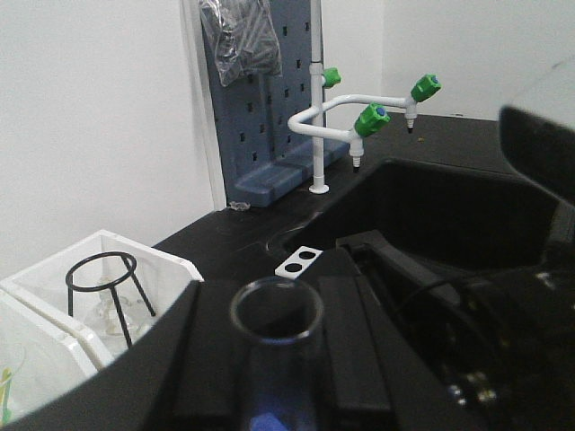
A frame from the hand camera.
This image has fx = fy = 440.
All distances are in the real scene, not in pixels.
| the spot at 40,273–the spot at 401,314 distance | 54.2 cm |
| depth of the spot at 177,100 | 82.3 cm |
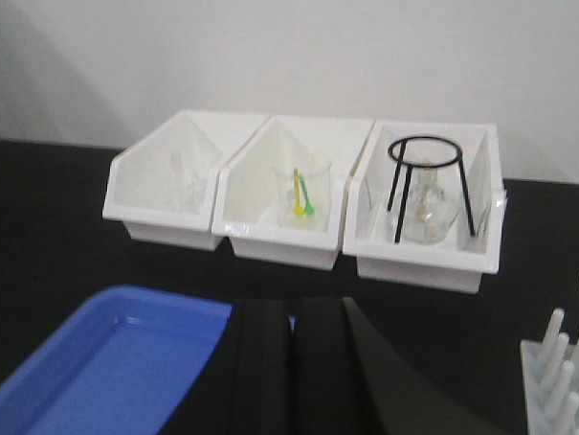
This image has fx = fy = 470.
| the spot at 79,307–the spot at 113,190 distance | 15.2 cm |
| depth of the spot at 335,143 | 70.0 cm |
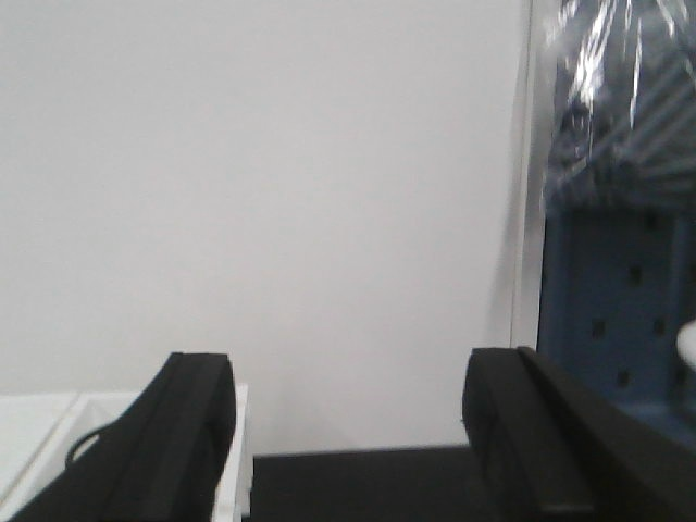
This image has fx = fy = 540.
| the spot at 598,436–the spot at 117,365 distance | 57.8 cm |
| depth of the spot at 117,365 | 57.3 cm |
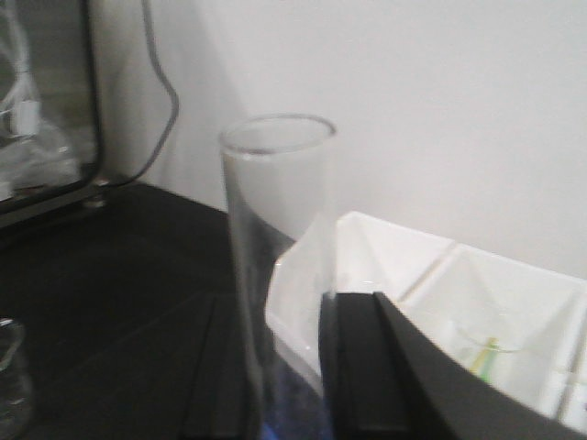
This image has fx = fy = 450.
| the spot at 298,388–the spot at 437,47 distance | 59.1 cm |
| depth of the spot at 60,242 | 86.1 cm |
